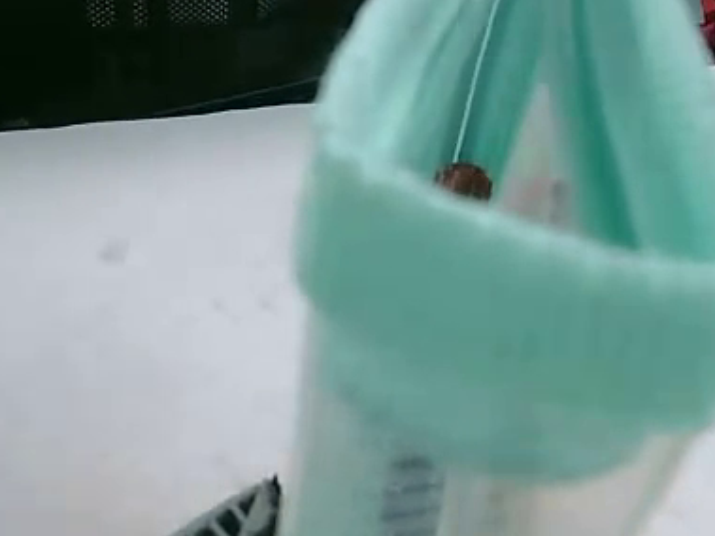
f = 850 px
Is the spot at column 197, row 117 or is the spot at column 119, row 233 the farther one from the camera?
The spot at column 197, row 117
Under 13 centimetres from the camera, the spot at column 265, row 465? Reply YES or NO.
NO
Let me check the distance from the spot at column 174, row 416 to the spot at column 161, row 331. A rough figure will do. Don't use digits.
Five centimetres
